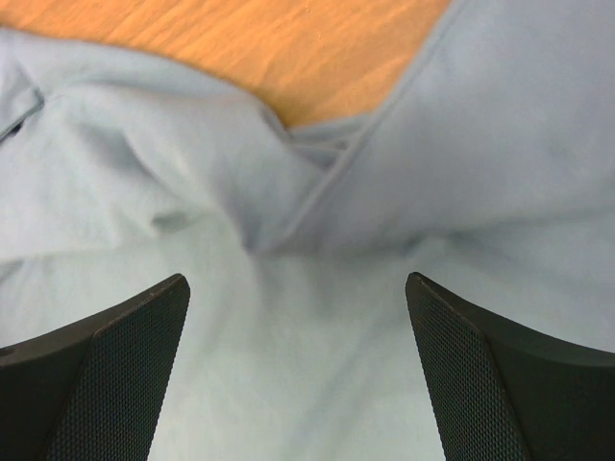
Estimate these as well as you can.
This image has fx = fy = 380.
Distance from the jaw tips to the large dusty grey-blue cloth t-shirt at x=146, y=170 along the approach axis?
3.0 inches

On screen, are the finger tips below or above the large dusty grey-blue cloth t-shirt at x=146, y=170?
Below

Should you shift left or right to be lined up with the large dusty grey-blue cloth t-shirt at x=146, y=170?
Left

